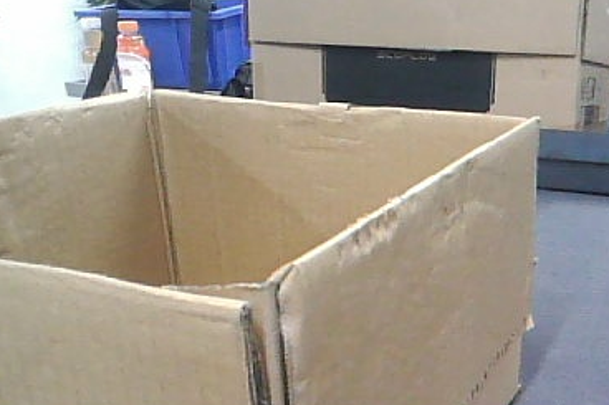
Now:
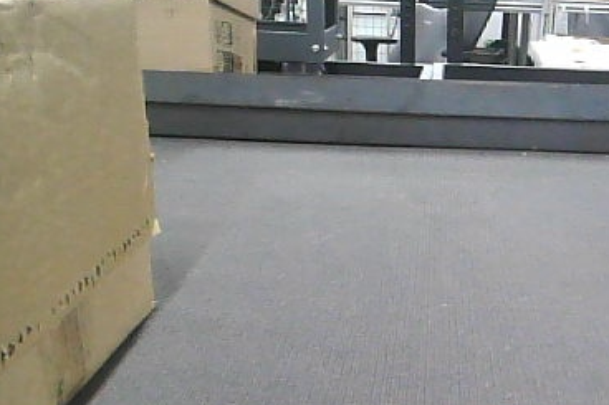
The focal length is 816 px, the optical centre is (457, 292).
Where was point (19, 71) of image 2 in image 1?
[454, 226]
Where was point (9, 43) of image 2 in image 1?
[449, 205]
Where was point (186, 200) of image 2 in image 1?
[543, 264]
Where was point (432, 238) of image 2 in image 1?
out of view
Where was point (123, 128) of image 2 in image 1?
[518, 244]
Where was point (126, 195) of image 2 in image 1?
[512, 301]
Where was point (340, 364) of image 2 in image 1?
out of view
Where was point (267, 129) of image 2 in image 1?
out of view
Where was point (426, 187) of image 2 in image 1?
out of view
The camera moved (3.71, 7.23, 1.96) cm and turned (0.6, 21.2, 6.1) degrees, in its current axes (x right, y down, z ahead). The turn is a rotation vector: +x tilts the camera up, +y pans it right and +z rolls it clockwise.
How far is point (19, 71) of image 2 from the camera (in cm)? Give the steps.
Match in image 1: (454, 226)
Lens distortion: small
With the camera's turn undone = (454, 226) rotated by (-0.6, -21.2, -6.1) degrees = (130, 248)
Parallax in y = 248 - 71 = 177 px
Pixels from centre = 248 - 292 = -44 px
Depth = (focal length · move down - pixels from centre · move ahead) / parallax = (816 · 7.23 - (-44) · 1.96) / 177 = (5899.68 - (-86.24)) / 177 = 5985.92 / 177 = 33.8 cm
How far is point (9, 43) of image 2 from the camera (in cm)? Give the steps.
Match in image 1: (449, 205)
Lens distortion: small
With the camera's turn undone = (449, 205) rotated by (-0.6, -21.2, -6.1) degrees = (122, 226)
Parallax in y = 226 - 43 = 183 px
Pixels from centre = 226 - 292 = -66 px
Depth = (focal length · move down - pixels from centre · move ahead) / parallax = (816 · 7.23 - (-66) · 1.96) / 183 = (5899.68 - (-129.36)) / 183 = 6029.04 / 183 = 32.9 cm
